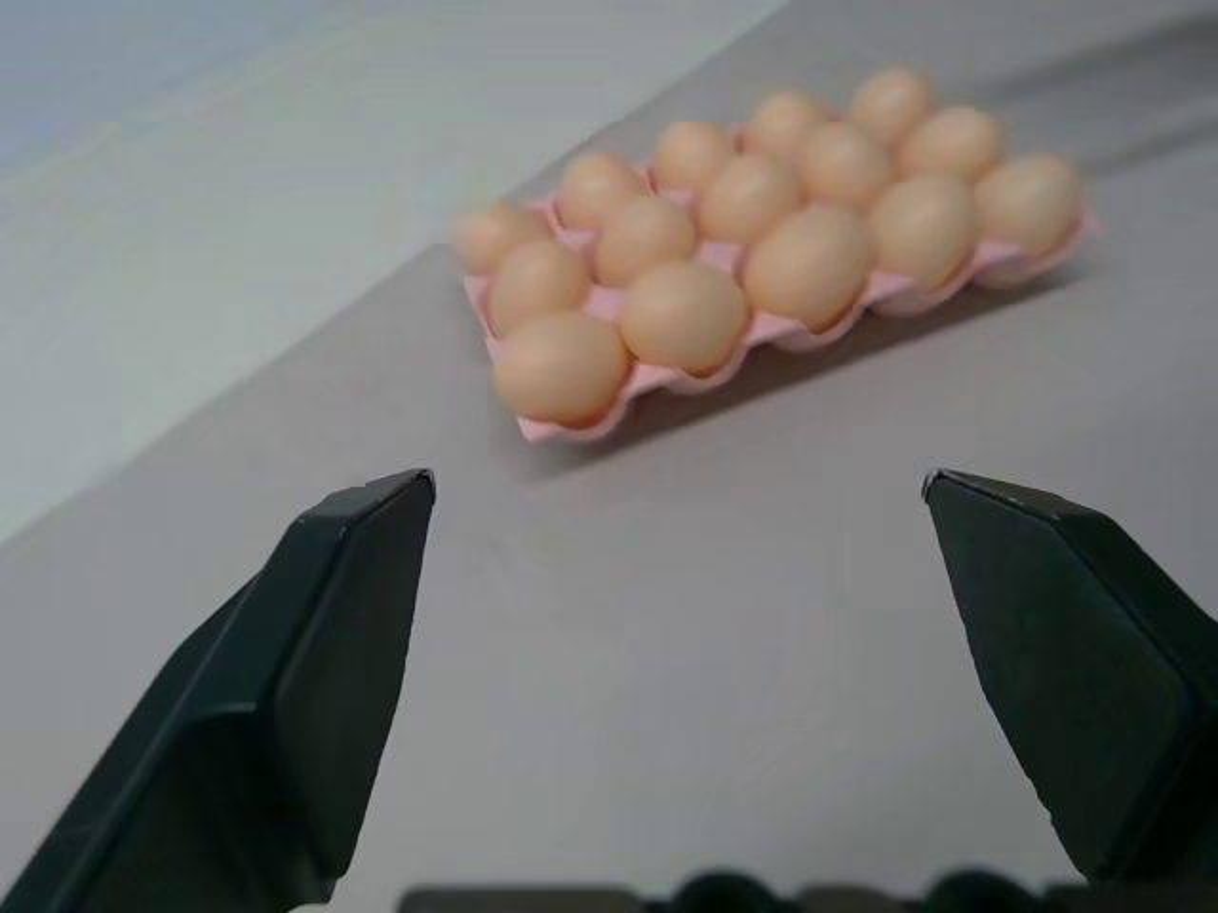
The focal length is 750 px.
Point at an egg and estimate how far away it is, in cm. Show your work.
Pixel: (682, 318)
Edge pixels: (628, 290), (736, 344)
Size in the image = sqrt((736 - 628)^2 + (344 - 290)^2) = 121 px
Real size ≈ 4.1 cm
Distance = focal length * real size / size in the image = 750 * 4.1 / 121 = 25.4 cm
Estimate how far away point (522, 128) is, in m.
0.444
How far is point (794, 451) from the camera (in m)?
0.254
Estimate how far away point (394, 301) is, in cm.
35.2
